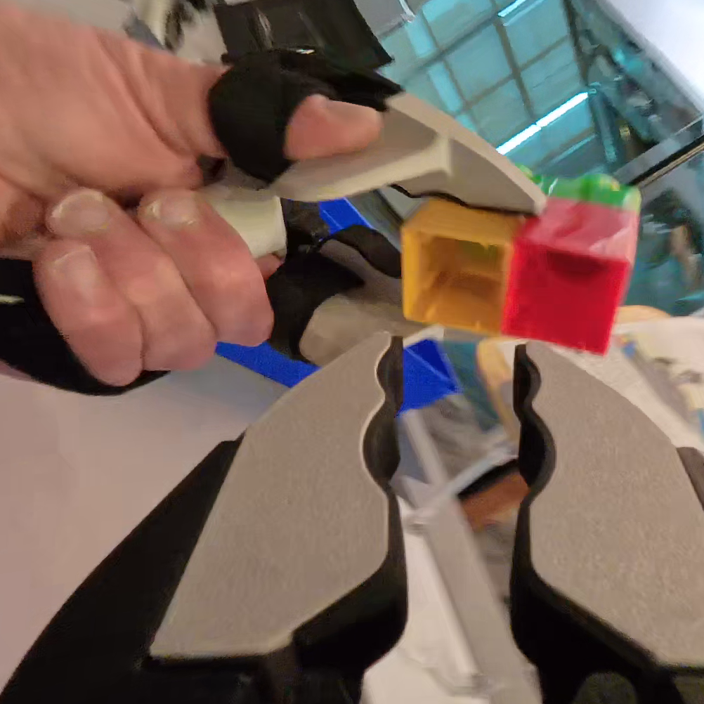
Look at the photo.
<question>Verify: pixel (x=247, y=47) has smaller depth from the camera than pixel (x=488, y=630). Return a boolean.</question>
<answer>false</answer>
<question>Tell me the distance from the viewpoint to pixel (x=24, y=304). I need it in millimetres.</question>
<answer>155</answer>
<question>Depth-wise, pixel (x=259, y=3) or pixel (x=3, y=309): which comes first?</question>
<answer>pixel (x=3, y=309)</answer>
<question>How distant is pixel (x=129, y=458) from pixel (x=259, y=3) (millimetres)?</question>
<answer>1472</answer>
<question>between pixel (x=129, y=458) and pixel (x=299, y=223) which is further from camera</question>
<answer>pixel (x=129, y=458)</answer>
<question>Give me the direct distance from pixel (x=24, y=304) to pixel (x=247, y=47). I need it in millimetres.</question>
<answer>1423</answer>
